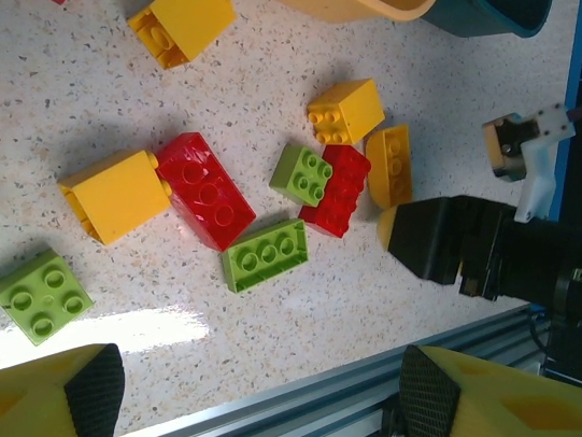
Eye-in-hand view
- Gust hitting the yellow block @ column 189, row 14 on its centre-facing side: would it move right or left in the photo?
Options: right | left
- left
- If the photo were rotated 90 degrees clockwise, which would be further right: the green brick @ column 271, row 251 or the yellow block @ column 189, row 14?
Options: the yellow block | the green brick
- the yellow block
